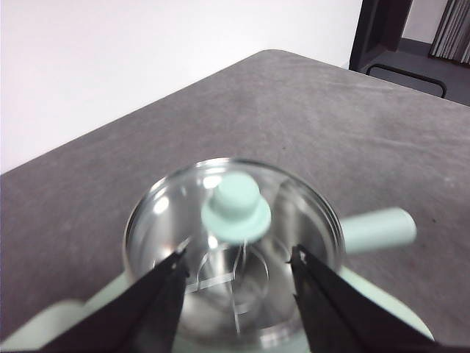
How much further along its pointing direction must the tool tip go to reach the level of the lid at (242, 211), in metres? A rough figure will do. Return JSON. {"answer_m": 0.09}
